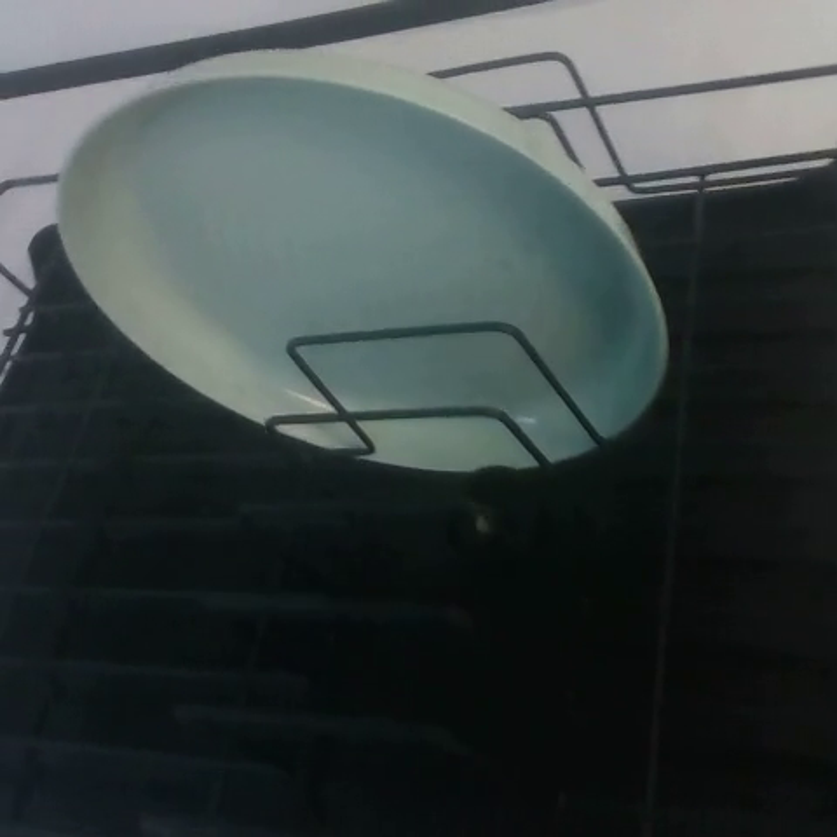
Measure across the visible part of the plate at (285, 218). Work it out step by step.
Actual size: about 18.1 cm
Edges: (61, 177), (664, 338)
Apparent size = sqrt((664 - 61)^2 + (338 - 177)^2) = 624 px
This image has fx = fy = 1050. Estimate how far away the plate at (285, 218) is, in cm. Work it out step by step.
Distance from the camera = focal length * actual size / apparent size = 1050 * 18.1 / 624 = 30.5 cm
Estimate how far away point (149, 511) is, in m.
0.432
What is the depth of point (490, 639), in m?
0.362
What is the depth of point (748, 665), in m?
0.331
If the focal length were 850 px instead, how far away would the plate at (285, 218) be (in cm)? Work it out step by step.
Distance from the camera = focal length * actual size / apparent size = 850 * 18.1 / 624 = 24.7 cm
